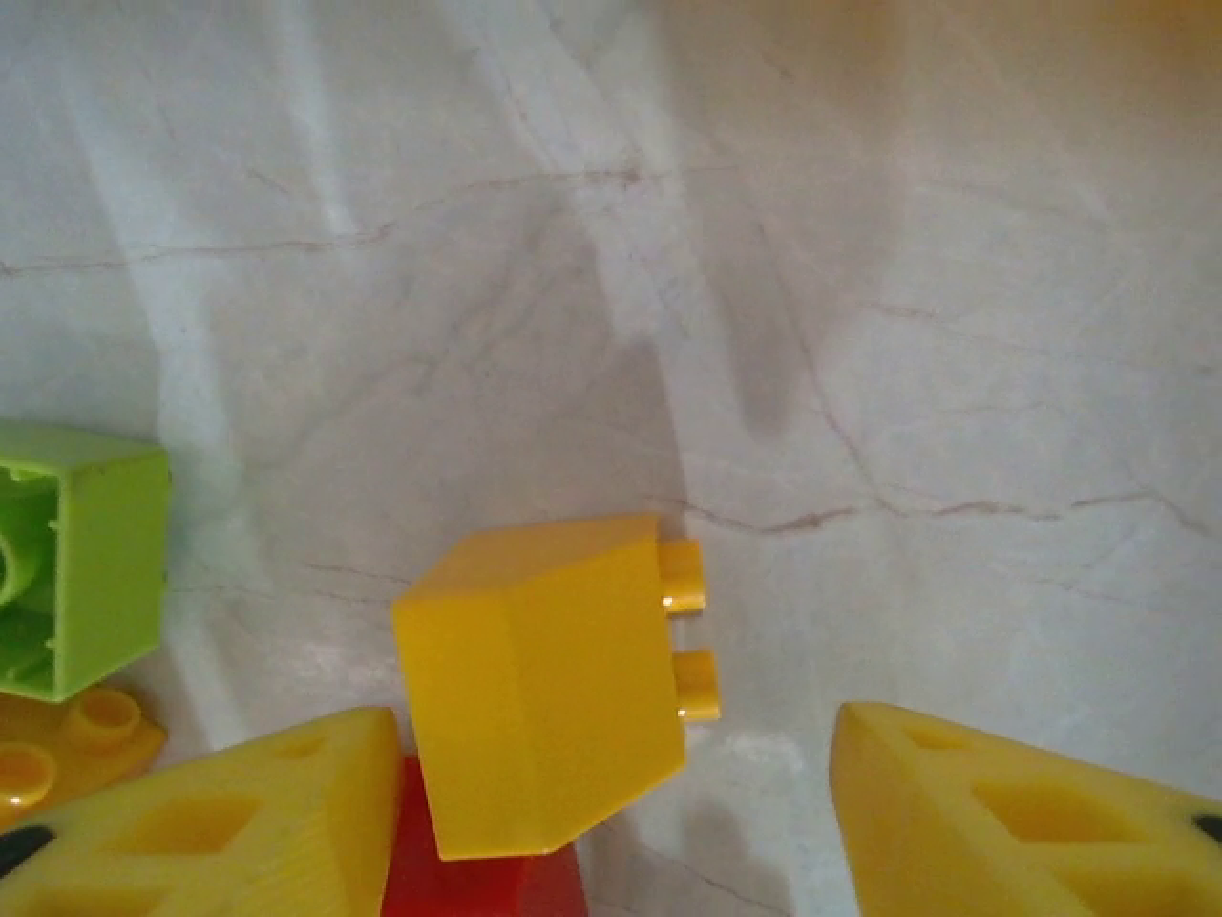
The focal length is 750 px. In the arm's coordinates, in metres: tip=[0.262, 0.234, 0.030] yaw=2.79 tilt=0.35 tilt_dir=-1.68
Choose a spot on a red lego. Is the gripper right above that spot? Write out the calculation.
Red lego: pixel (516, 887)
Spot straight below the gripper: (614, 744)
Offset right in the picture ~ -0.012 m
Offset up in the picture ~ -0.017 m
Picture right, in the arm's axes = (cos(yaw), sin(yaw)) = (cos(2.79), sin(2.79)) = (-0.939, 0.344)
Picture up, in the arm's axes = (-sin(yaw), cos(yaw)) = (-0.344, -0.939)
Move = offset right * picture right + offset up * picture up = -0.012 * (-0.939, 0.344) + (-0.017) * (-0.344, -0.939) = (0.017, 0.012) m
Goal = tip + move = (0.262, 0.234) + (0.017, 0.012) = (0.279, 0.246) m
Length of the move = sqrt(0.017**2 + 0.012**2) = 0.021 m
Lined up (within 0.02 m)? 0.021 >= 0.02, so no
